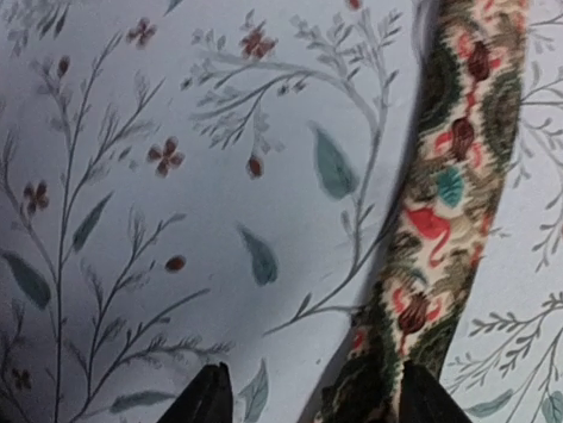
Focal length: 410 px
[INFO] Wrist-cam up/down from the gripper's centerline toward the fabric at pixel (x=471, y=93): up
[INFO] end effector to the fabric at pixel (x=471, y=93) axial: 0.094 m
[INFO] hand lateral shift for the fabric at pixel (x=471, y=93): right 0.065 m
